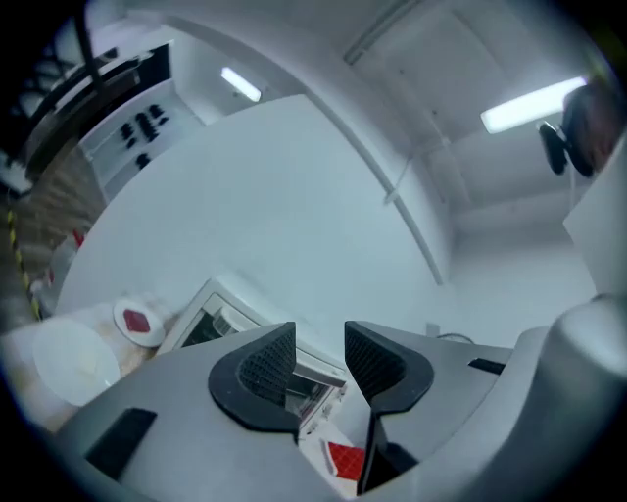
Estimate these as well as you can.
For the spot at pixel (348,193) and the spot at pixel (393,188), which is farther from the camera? the spot at pixel (393,188)
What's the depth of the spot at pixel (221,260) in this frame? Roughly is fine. approx. 0.50 m
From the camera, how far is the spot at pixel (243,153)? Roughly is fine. approx. 0.56 m
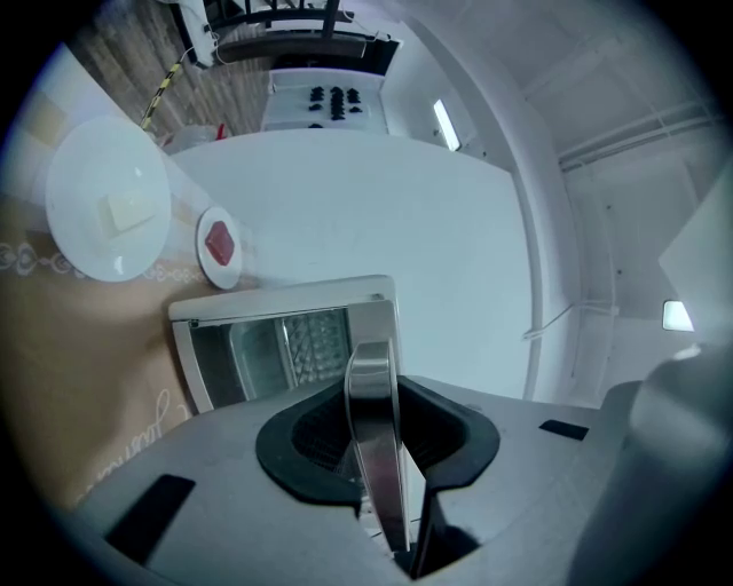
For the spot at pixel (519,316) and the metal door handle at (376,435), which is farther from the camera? the spot at pixel (519,316)
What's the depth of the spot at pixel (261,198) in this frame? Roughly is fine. approx. 0.45 m
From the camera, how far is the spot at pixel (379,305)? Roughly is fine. approx. 0.15 m
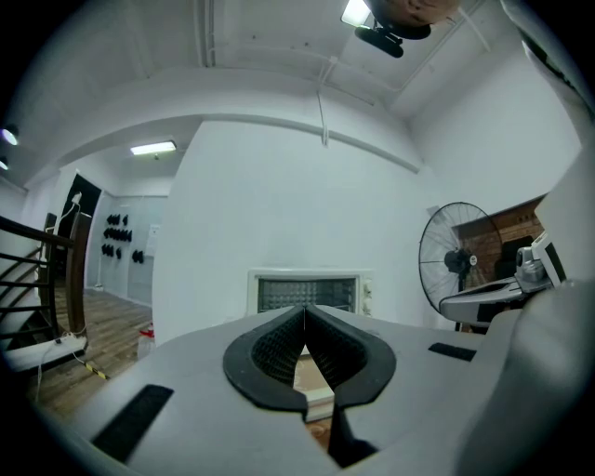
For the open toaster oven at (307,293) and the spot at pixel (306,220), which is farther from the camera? the spot at pixel (306,220)
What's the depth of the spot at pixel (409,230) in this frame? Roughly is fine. approx. 1.04 m
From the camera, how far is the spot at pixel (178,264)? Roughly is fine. approx. 0.60 m
